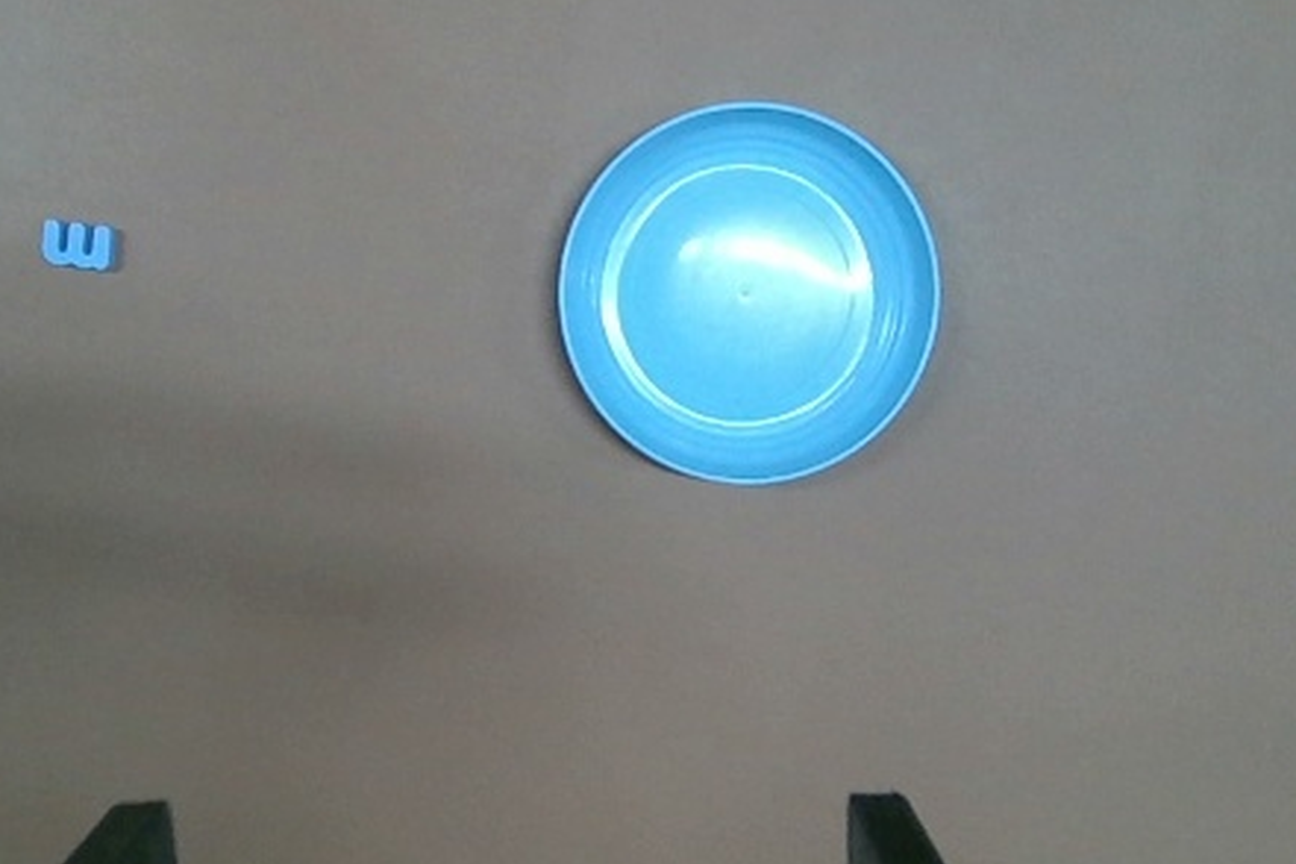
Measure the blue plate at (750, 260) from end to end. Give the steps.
Physical size ~ 19.7 cm
Endpoints: (749, 104), (749, 483)
Size in pixels = 483 - 104 = 379 px
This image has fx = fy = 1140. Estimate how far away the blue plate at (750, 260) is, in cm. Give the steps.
Distance = focal length * physical size / size in pixels = 1140 * 19.7 / 379 = 59.3 cm
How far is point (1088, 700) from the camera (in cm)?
63.1
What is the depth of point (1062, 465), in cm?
61.9
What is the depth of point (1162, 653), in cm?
62.8
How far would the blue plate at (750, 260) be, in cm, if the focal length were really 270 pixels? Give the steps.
Distance = focal length * physical size / size in pixels = 270 * 19.7 / 379 = 14.0 cm
